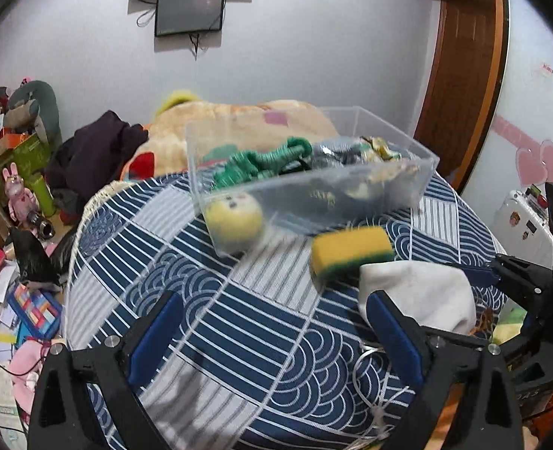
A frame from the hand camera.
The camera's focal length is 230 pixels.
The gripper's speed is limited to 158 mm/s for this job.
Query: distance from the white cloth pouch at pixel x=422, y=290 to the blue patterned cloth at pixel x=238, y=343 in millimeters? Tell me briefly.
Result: About 133 mm.
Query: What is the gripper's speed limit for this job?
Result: The gripper's speed limit is 158 mm/s.
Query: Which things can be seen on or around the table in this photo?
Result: There is a clear bin with green rope-like material in it, a yellow round object, a yellow-green block, a white cloth item and black robot parts.
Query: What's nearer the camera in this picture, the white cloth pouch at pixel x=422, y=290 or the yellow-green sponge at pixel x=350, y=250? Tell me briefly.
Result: The nearer one is the white cloth pouch.
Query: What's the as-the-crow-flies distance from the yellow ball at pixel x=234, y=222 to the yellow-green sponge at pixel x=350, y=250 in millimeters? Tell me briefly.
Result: Roughly 90 mm.
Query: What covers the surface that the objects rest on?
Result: A blue and white patterned cloth
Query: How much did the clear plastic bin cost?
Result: Can't tell from the photo
